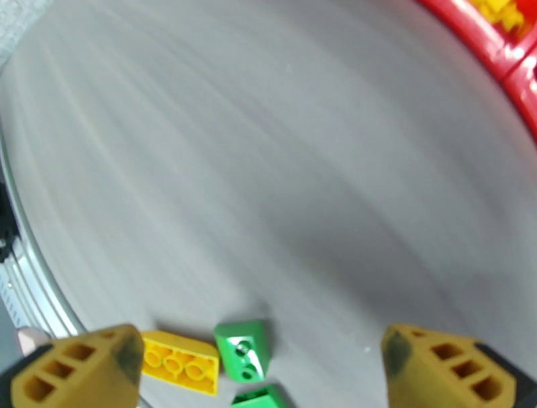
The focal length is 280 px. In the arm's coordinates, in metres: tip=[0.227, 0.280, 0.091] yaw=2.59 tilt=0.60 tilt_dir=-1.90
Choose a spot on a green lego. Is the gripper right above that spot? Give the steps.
Green lego: at (267, 397)
Where the gripper would land: (289, 299)
Offset right in the picture ≈ -0.012 m
Offset up in the picture ≈ -0.068 m
Picture right, in the arm's axes = (cos(yaw), sin(yaw)) = (cos(2.59), sin(2.59)) = (-0.852, 0.524)
Picture up, in the arm's axes = (-sin(yaw), cos(yaw)) = (-0.524, -0.852)
Move = offset right * picture right + offset up * picture up = -0.012 * (-0.852, 0.524) + (-0.068) * (-0.524, -0.852) = (0.046, 0.052) m
Target = tip + move = (0.227, 0.280) + (0.046, 0.052) = (0.273, 0.332) m
Distance to move = sqrt(0.046^2 + 0.052^2) = 0.069 m
Lined up (within 0.02 m)? 0.069 >= 0.02, so no
